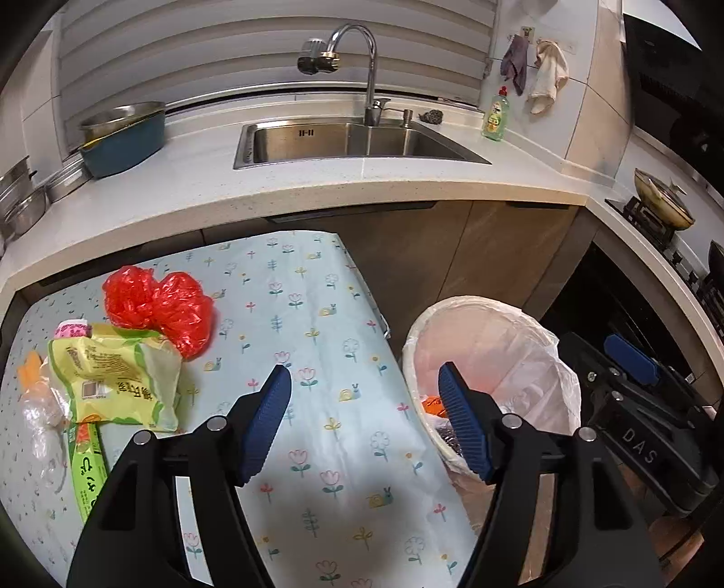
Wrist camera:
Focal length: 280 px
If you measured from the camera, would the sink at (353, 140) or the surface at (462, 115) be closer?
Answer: The sink at (353, 140).
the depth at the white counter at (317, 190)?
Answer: 38.2 cm.
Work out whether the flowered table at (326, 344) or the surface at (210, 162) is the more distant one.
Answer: The surface at (210, 162).
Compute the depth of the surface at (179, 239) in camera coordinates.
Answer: 35.7 cm.
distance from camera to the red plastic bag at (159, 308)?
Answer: 22.1 cm.
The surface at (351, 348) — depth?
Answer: 26.8 cm.
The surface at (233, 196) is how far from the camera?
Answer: 34.4 cm.
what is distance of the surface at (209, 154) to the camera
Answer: 48.2 cm.
